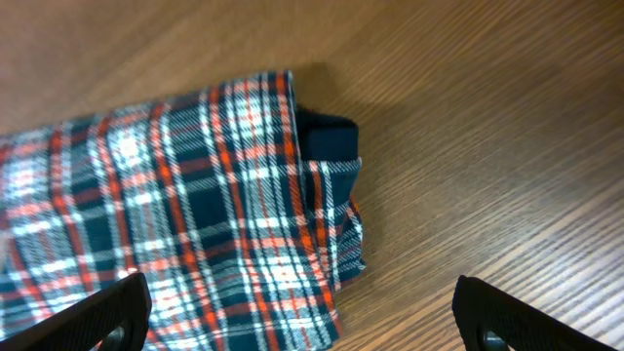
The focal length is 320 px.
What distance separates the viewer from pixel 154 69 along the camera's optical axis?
0.733 feet

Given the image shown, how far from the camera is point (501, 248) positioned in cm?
20.2

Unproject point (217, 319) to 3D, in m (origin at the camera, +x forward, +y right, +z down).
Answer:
(0.188, -0.055, 0.087)

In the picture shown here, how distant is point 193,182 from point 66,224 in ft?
0.28

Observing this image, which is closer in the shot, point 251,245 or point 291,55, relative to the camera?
point 251,245

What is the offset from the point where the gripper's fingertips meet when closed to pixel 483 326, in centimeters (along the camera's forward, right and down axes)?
(-1.4, 4.5, 0.4)

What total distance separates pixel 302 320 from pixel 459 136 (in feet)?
0.49

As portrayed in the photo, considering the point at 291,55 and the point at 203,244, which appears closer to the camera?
the point at 203,244

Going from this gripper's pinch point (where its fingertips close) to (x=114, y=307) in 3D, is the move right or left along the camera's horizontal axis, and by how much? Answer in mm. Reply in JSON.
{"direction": "left", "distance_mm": 47}

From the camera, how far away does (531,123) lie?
198 mm

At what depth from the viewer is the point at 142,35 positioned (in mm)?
224

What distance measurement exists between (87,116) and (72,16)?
74mm

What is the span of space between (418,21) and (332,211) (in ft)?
0.44

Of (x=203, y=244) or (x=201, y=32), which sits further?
(x=201, y=32)

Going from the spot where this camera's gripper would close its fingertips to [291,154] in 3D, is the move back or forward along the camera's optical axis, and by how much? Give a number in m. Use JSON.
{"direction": "forward", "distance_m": 0.074}

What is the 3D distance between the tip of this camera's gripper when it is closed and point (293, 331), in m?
0.11

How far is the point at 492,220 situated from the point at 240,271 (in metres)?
0.16

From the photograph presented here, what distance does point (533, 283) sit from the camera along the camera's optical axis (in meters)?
0.20

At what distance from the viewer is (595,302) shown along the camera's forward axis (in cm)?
19.7

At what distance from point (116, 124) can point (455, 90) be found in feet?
0.69

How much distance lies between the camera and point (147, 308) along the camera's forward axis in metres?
0.09

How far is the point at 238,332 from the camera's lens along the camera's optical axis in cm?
18.9

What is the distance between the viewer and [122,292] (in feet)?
0.26

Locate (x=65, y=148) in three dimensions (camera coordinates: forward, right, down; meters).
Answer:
(0.190, -0.147, -0.016)

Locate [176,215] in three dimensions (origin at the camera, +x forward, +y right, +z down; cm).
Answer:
(18.5, -7.8, 2.4)
